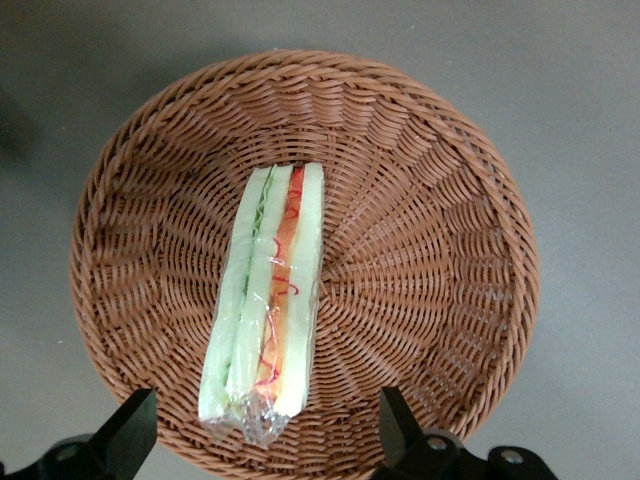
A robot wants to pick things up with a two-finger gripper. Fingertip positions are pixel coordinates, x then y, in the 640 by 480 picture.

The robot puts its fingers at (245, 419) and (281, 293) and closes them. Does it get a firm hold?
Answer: No

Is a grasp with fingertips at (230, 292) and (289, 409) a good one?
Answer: No

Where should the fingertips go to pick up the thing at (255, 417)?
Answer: [[190, 340], [335, 359]]

